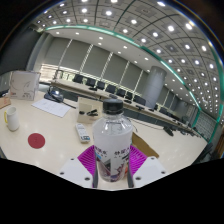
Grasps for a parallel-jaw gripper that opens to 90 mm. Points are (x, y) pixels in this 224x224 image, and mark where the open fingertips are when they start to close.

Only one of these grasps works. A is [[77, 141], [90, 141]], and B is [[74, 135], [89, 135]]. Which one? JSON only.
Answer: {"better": "B", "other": "off_balance"}

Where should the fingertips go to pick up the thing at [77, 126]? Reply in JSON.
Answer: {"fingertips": [[73, 133], [89, 134]]}

